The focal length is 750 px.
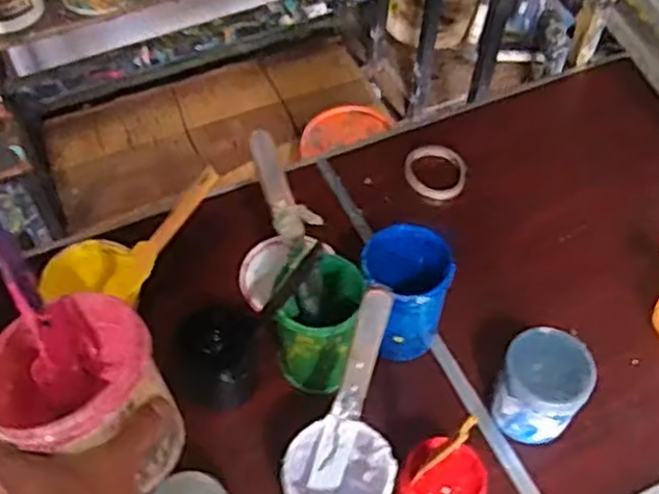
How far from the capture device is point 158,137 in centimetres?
186.5

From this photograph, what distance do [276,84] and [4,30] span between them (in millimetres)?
912

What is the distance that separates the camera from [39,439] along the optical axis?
51.0 centimetres

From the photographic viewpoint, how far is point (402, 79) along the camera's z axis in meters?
1.925

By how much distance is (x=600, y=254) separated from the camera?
3.383 ft

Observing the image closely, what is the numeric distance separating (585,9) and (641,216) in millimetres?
329

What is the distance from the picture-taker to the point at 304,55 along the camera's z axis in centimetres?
201.8

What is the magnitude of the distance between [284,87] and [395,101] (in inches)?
11.26

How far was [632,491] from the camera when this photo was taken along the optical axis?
0.823 meters

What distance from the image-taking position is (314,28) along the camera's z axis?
207.1cm

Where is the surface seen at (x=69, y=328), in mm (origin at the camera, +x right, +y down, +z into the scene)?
(-205, 64, 586)

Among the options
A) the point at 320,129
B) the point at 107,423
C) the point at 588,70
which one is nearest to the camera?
the point at 107,423

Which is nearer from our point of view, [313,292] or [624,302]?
[313,292]

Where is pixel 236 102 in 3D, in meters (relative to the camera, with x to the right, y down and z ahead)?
(-0.234, -0.363, 1.903)

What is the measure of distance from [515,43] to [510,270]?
1112 mm

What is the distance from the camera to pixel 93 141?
6.047 feet

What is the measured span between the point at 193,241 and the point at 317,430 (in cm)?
38.5

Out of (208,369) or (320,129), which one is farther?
(320,129)

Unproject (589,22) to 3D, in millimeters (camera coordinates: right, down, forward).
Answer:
(391, -338, 1153)

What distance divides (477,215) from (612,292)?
0.665 ft

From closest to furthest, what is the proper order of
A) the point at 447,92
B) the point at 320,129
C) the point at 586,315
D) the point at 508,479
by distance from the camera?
the point at 508,479
the point at 586,315
the point at 320,129
the point at 447,92

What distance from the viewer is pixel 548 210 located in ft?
3.457

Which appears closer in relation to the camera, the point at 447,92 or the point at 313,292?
the point at 313,292
